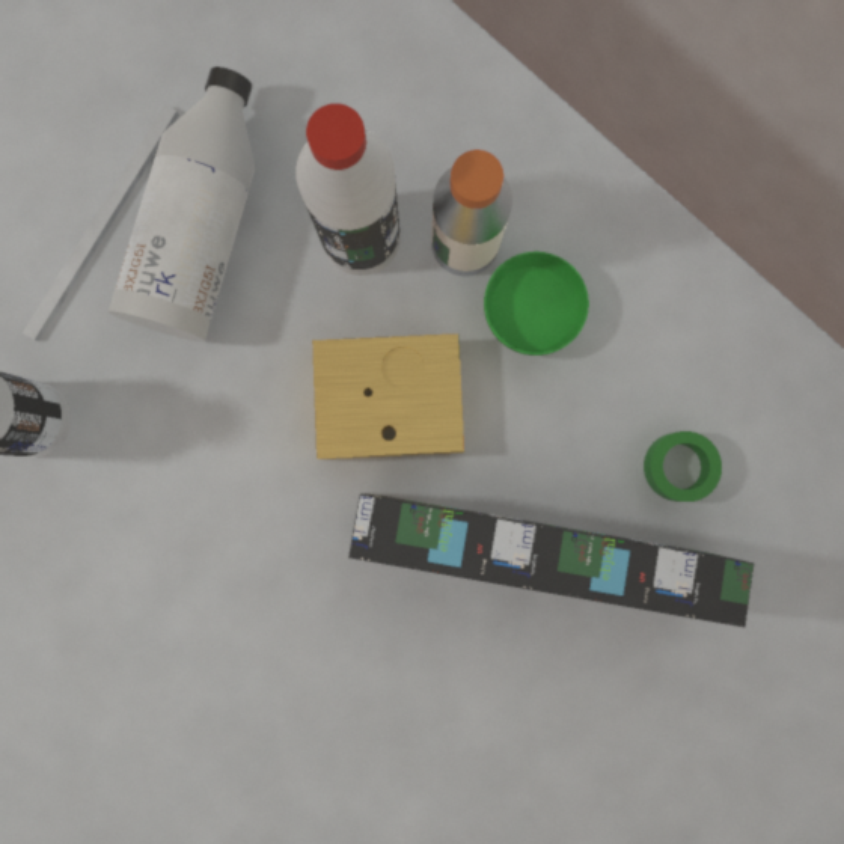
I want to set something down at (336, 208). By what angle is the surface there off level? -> 66 deg
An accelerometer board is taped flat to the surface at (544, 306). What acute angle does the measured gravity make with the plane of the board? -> 90 deg
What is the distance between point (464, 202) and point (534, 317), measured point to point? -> 13.6 cm
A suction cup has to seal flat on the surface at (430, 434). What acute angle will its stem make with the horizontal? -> 90 deg
